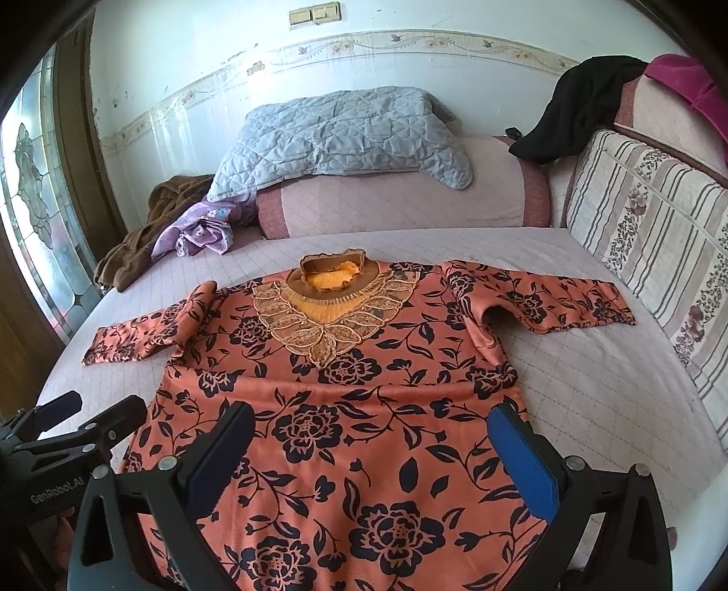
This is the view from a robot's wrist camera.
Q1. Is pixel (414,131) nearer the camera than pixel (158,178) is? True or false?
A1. true

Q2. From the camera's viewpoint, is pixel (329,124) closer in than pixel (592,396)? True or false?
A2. false

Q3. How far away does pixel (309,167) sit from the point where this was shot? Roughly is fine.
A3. approximately 611 millimeters

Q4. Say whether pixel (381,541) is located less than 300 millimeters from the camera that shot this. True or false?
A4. true

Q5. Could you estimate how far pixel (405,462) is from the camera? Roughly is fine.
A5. approximately 220 millimeters

